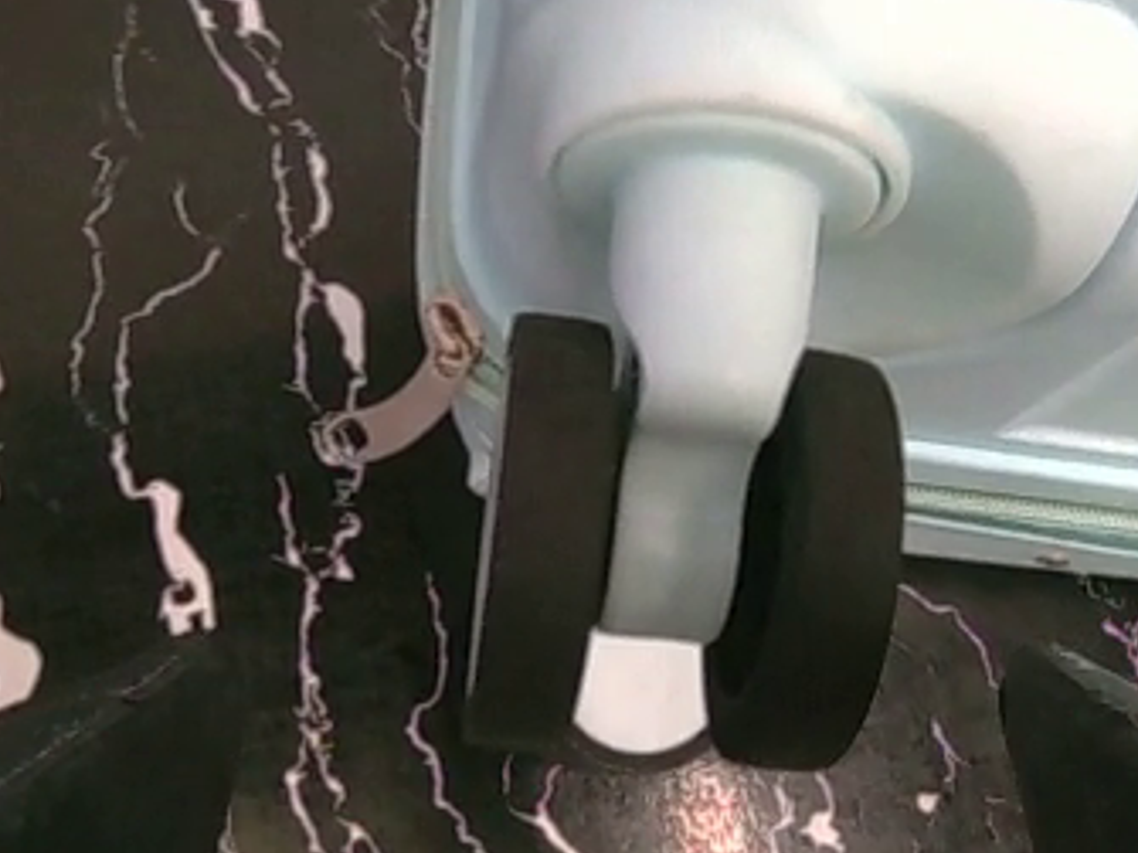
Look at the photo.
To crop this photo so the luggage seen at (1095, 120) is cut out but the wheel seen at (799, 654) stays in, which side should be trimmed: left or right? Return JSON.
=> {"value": "right"}
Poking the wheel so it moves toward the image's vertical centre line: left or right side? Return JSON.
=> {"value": "right"}
